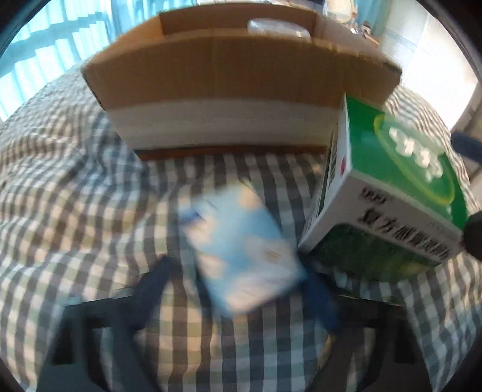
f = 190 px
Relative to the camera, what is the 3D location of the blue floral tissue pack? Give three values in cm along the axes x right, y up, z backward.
[0.7, -3.1, -9.7]
